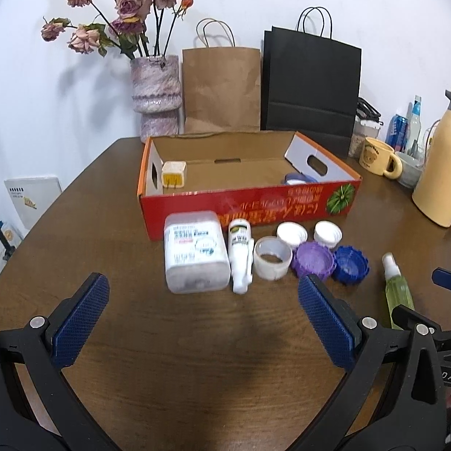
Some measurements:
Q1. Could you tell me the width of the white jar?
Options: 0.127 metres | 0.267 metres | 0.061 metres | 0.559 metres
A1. 0.061 metres

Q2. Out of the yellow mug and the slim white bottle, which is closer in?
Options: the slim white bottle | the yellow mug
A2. the slim white bottle

